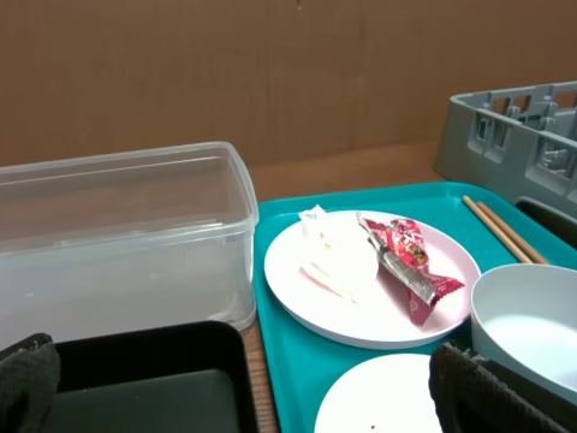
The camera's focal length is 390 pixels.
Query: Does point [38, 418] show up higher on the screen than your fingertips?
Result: no
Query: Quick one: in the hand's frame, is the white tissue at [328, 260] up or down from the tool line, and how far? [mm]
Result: down by 122 mm
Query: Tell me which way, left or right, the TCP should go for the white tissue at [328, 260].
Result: right
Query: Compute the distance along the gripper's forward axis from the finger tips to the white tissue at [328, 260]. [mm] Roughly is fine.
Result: 236 mm
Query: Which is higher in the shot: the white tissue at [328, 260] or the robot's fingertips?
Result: the white tissue at [328, 260]
